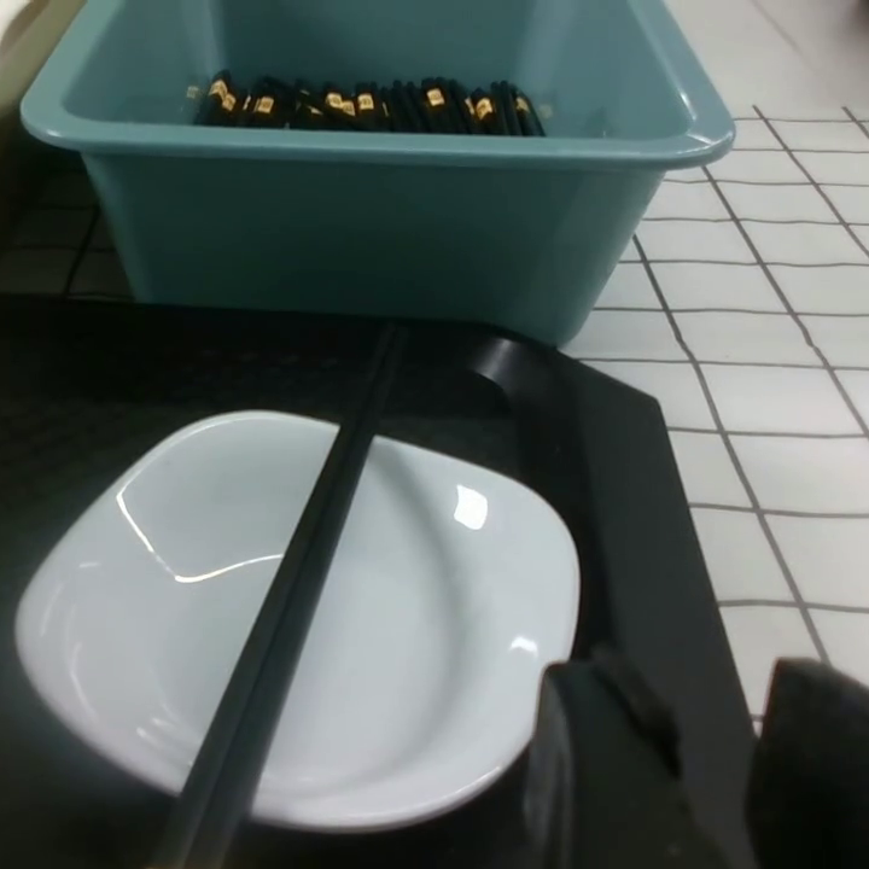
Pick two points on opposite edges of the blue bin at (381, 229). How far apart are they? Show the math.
Actual size ≈ 18.6 cm
Opposite edges: (89, 173), (664, 173)
Apparent size = 664 - 89 = 575 px
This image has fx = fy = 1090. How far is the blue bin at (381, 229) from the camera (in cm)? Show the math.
Depth = focal length · actual size / apparent size = 1090 · 18.6 / 575 = 35.3 cm
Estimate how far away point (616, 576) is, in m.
0.282
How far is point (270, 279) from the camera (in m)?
0.403
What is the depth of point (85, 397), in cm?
39.0
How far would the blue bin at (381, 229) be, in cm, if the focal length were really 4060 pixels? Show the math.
Depth = focal length · actual size / apparent size = 4060 · 18.6 / 575 = 131.3 cm
